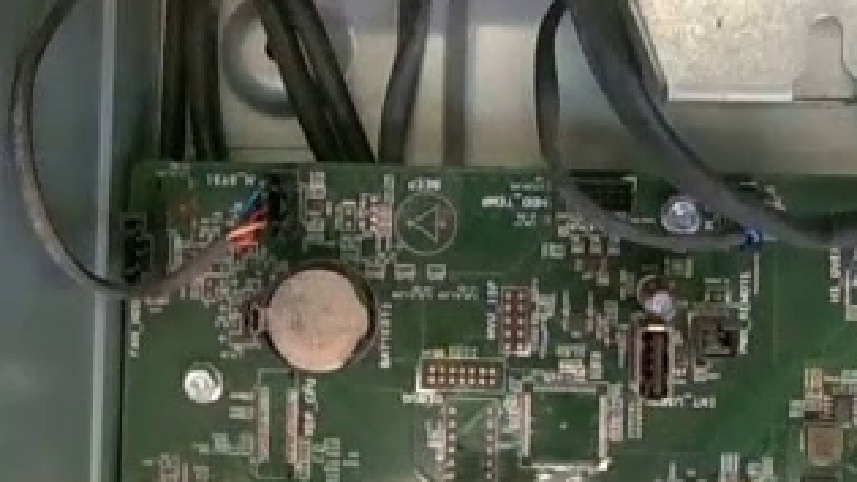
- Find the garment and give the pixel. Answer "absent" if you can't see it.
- absent
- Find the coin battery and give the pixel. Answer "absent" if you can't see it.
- (319, 317)
